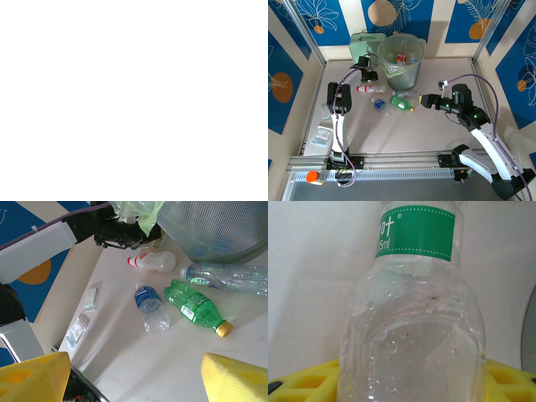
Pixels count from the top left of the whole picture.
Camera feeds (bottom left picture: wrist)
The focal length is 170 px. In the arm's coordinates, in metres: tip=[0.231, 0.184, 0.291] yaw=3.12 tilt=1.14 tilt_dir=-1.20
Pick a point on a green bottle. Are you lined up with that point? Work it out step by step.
Green bottle: at (195, 307)
Going straight down, the gripper lands at: (238, 385)
Error right in the picture ≈ -0.028 m
Error up in the picture ≈ 0.136 m
Picture right, in the arm's axes = (cos(yaw), sin(yaw)) = (cos(3.12), sin(3.12)) = (-1.000, 0.022)
Picture up, in the arm's axes = (-sin(yaw), cos(yaw)) = (-0.022, -1.000)
Move = error right × picture right + error up × picture up = -0.028 × (-1.000, 0.022) + 0.136 × (-0.022, -1.000) = (0.025, -0.137) m
Target = tip + move = (0.231, 0.184) + (0.025, -0.137) = (0.256, 0.047) m
Distance to move = √(0.025² + (-0.137)²) = 0.139 m
Lined up (within 0.02 m)? 0.139 ≥ 0.02, so no
